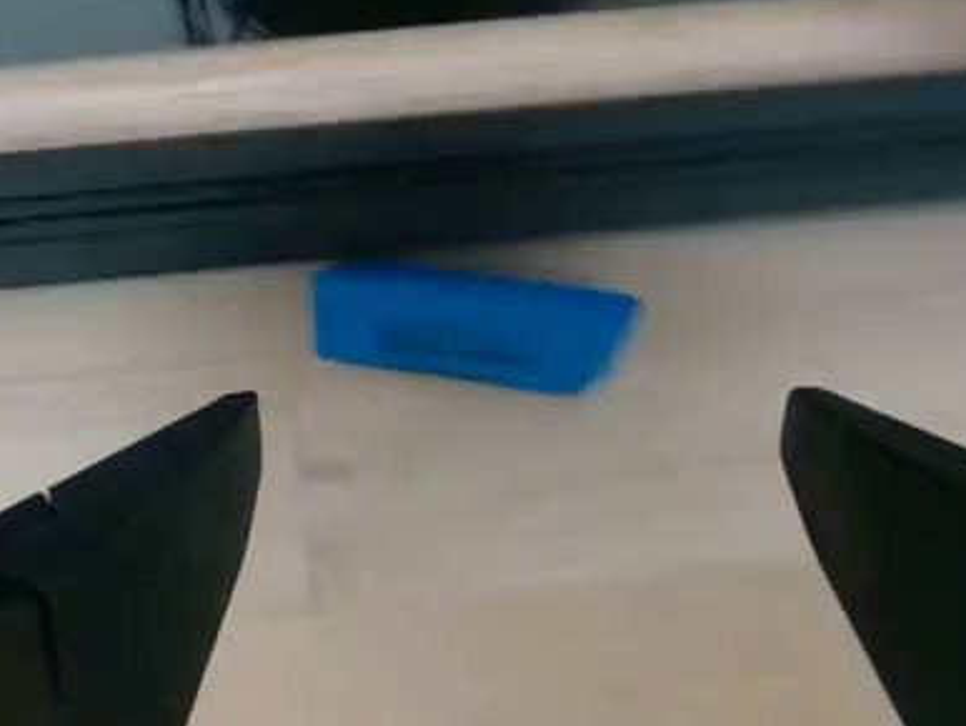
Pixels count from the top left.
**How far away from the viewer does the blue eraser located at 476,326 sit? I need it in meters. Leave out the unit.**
0.128

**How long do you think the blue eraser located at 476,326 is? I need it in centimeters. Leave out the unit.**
5.0

